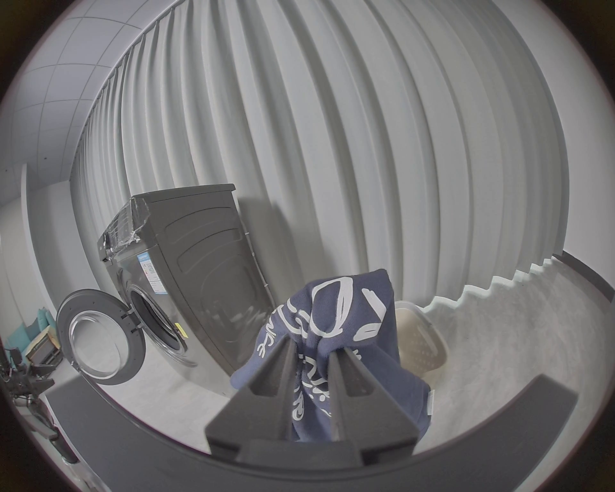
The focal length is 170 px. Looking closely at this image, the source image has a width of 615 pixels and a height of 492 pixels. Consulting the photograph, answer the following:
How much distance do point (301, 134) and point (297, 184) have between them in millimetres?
235

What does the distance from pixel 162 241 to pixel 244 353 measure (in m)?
0.45

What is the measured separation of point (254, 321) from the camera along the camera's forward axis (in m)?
0.61

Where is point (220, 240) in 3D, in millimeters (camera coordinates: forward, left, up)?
(519, 293, 18)

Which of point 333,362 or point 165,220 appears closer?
point 333,362

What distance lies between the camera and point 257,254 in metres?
0.81

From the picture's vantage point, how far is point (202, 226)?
45.3 cm

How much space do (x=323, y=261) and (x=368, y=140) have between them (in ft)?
1.97

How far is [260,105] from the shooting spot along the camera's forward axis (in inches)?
22.64

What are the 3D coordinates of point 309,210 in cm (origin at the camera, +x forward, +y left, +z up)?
(77.8, -0.7, 16.6)

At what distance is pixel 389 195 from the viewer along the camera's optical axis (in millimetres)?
634

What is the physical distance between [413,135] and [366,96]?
0.806 ft

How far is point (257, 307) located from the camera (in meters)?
0.65

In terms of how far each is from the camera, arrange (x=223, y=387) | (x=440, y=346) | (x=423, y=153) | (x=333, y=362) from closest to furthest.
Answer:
1. (x=333, y=362)
2. (x=440, y=346)
3. (x=223, y=387)
4. (x=423, y=153)

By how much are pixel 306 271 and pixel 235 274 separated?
35.7cm

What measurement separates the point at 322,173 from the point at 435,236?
59.5 centimetres

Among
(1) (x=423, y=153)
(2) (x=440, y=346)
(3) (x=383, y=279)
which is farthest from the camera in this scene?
(1) (x=423, y=153)

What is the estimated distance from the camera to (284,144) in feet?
2.17

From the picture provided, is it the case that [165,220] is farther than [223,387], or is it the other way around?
[223,387]

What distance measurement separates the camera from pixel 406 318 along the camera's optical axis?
0.45m

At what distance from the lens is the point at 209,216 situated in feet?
1.60

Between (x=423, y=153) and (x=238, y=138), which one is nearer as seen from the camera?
(x=423, y=153)

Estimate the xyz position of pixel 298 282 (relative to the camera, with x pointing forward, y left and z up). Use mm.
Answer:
(871, 48, -198)
